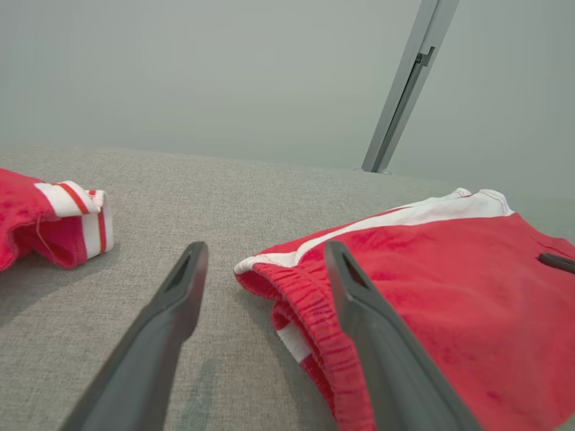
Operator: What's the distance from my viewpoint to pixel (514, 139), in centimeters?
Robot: approx. 69.6 centimeters
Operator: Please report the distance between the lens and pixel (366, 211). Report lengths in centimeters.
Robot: approx. 28.9 centimeters
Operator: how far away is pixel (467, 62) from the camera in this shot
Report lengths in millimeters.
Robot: approx. 592 millimeters
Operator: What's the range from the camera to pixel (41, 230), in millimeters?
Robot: approx. 153 millimeters
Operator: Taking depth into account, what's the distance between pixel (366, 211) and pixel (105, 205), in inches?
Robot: approx. 8.7 inches
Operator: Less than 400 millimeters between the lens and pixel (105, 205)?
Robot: yep
